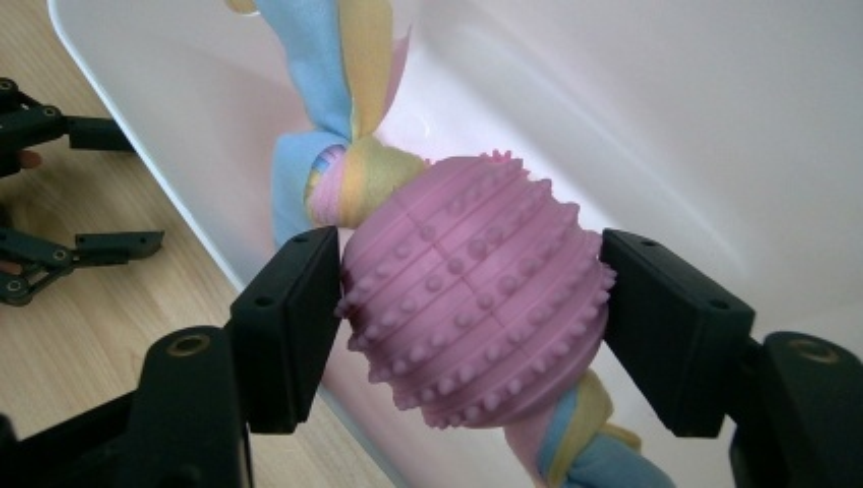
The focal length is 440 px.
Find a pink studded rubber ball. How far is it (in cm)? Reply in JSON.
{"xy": [477, 279], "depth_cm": 7.9}
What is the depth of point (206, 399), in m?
0.055
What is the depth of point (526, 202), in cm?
8.3
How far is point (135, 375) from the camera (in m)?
0.249
